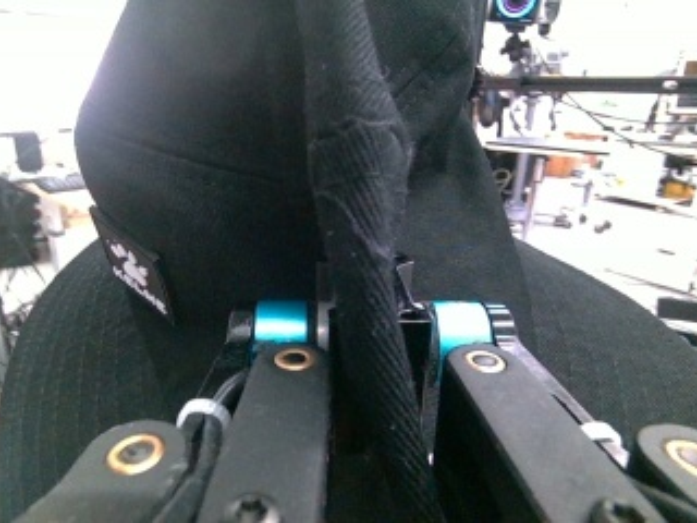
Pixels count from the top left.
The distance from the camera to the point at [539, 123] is 2944 millimeters.
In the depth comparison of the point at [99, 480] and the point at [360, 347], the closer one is the point at [99, 480].
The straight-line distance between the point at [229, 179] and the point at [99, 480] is 95 millimeters.
